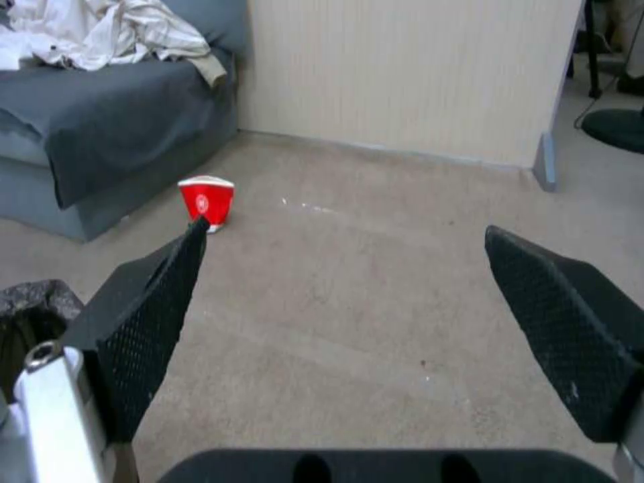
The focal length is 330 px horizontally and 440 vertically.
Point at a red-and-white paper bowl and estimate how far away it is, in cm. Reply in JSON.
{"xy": [208, 195], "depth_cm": 87.1}
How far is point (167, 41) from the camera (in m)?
1.04
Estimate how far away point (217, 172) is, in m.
1.16
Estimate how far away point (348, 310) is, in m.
0.69
